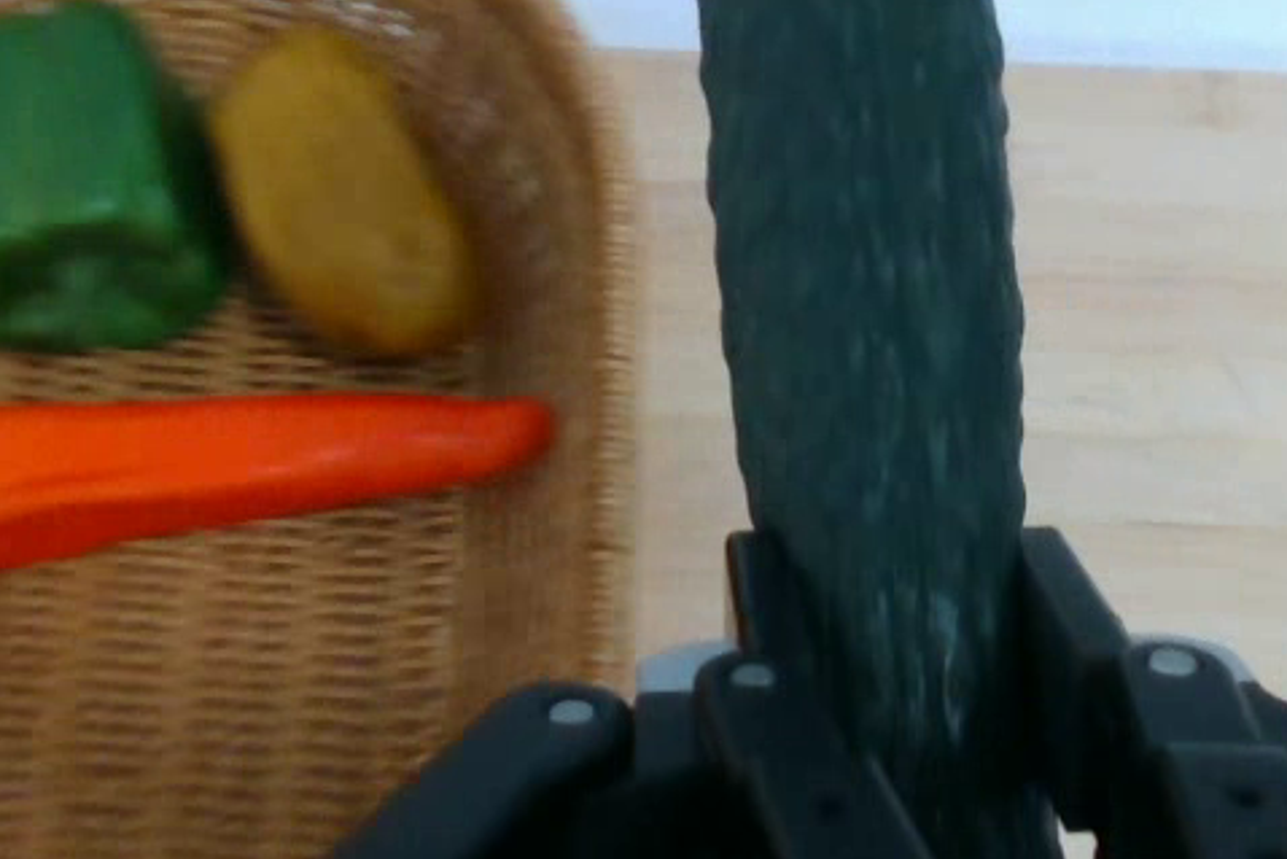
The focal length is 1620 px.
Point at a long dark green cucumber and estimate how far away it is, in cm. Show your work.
Position in the image: (865, 249)
Opposite edges: (725, 346), (1020, 316)
Span in the image = sqrt((1020 - 725)^2 + (346 - 316)^2) = 297 px
Real span: about 3.3 cm
Depth = focal length * real span / span in the image = 1620 * 3.3 / 297 = 18.0 cm
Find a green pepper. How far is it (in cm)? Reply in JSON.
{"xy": [65, 184], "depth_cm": 38.8}
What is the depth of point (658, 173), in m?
0.477
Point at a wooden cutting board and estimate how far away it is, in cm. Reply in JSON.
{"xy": [1253, 386], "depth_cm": 45.2}
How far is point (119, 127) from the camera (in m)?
0.394
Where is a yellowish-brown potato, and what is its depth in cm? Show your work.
Position in the image: (335, 195)
Opposite edges: (264, 50), (415, 357)
Span in the image = sqrt((415 - 264)^2 + (357 - 50)^2) = 342 px
Real span: about 8.7 cm
Depth = focal length * real span / span in the image = 1620 * 8.7 / 342 = 41.2 cm
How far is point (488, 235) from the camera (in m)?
0.437
